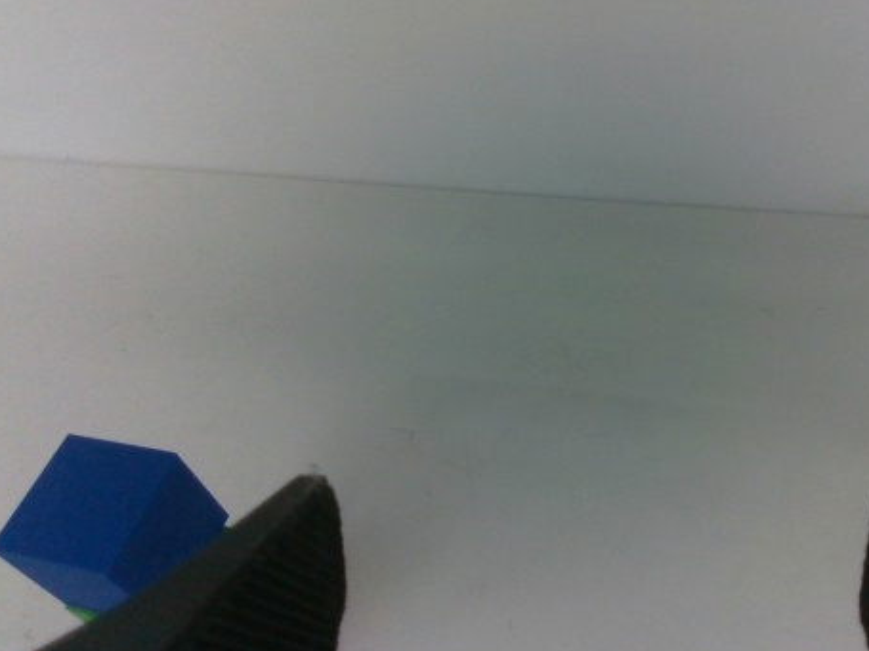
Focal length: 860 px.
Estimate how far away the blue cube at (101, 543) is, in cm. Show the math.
True size: about 7.2 cm
Edges: (61, 598), (167, 453)
Size in pixels = sqrt((167 - 61)^2 + (598 - 453)^2) = 180 px
Depth = focal length * true size / size in pixels = 860 * 7.2 / 180 = 34.4 cm
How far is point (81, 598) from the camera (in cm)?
33.8
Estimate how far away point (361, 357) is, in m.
0.56
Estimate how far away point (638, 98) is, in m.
0.56
